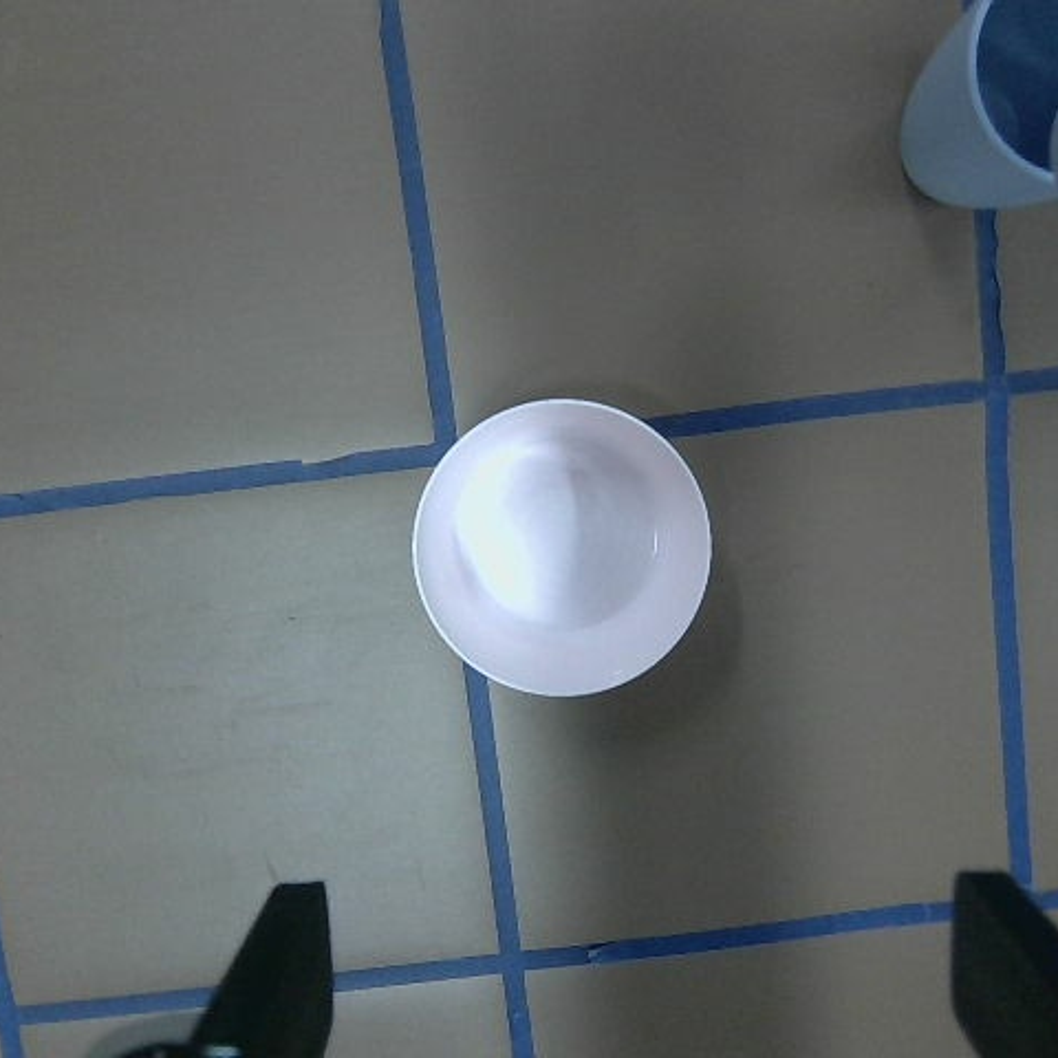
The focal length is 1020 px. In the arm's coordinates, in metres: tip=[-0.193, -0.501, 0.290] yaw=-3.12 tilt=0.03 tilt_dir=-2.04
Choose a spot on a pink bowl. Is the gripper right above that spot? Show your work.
Pink bowl: pixel (563, 545)
Spot straight below the gripper: (580, 602)
Gap right in the image ≈ -0.006 m
Gap up in the image ≈ 0.025 m
Image right, in the arm's axes = (cos(yaw), sin(yaw)) = (cos(-3.12), sin(-3.12)) = (-1.000, -0.022)
Image up, in the arm's axes = (-sin(yaw), cos(yaw)) = (0.022, -1.000)
Move = gap right × image right + gap up × image up = -0.006 × (-1.000, -0.022) + 0.025 × (0.022, -1.000) = (0.007, -0.025) m
New position = tip + move = (-0.193, -0.501) + (0.007, -0.025) = (-0.186, -0.526) m
Length of the move = √(0.007² + (-0.025)²) = 0.026 m
Lined up (within 0.02 m)? 0.026 ≥ 0.02, so no
